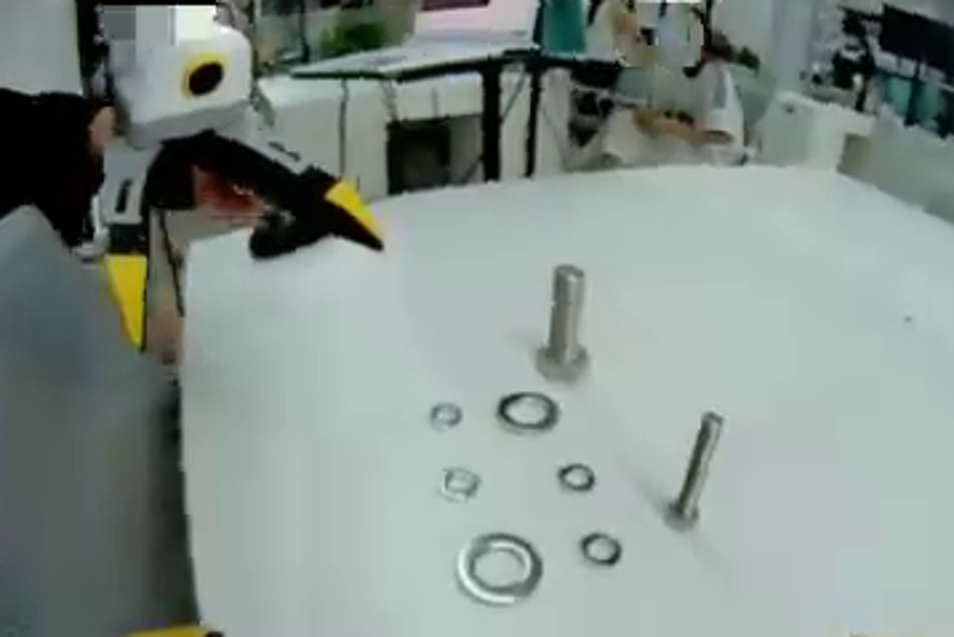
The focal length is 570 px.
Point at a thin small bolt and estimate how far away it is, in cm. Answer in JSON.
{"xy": [686, 507], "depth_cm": 22.6}
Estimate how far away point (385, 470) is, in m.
0.25
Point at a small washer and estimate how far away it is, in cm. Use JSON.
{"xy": [507, 585], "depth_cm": 20.5}
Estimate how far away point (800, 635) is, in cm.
18.0
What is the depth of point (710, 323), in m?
0.34
